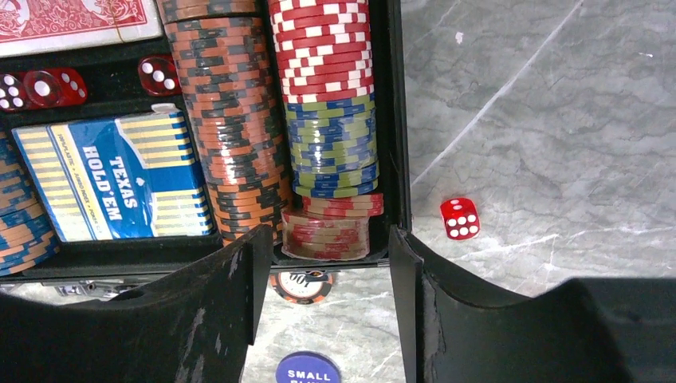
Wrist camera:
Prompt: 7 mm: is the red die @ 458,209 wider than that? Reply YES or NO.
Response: YES

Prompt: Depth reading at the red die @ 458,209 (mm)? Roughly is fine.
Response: 183

